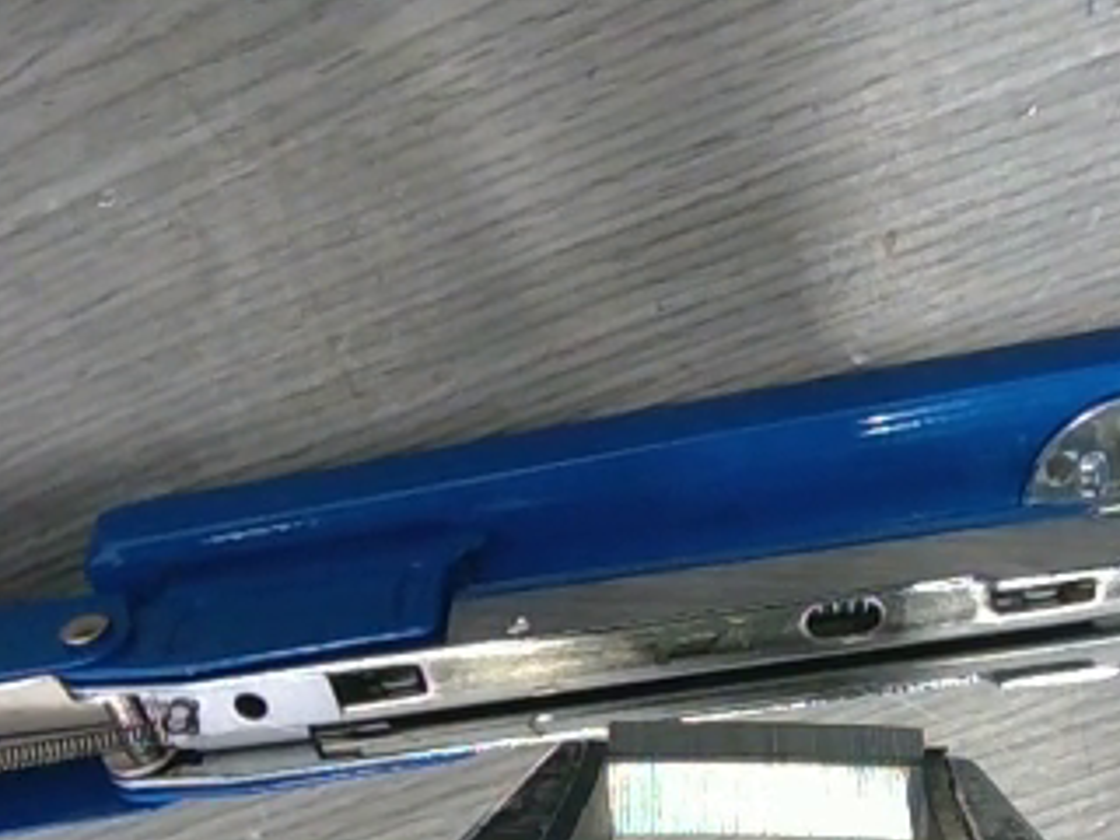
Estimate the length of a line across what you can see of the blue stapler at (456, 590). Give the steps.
Real span ≈ 3.7 cm
Edges: (437, 453), (479, 747)
Span in the image = sqrt((479 - 437)^2 + (747 - 453)^2) = 297 px
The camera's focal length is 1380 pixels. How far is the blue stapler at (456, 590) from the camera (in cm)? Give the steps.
Depth = focal length * real span / span in the image = 1380 * 3.7 / 297 = 17.2 cm
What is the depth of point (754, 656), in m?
0.16
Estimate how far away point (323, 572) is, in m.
0.17
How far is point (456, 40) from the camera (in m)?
0.15
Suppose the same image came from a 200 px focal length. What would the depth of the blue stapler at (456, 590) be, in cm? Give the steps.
Depth = focal length * real span / span in the image = 200 * 3.7 / 297 = 2.5 cm
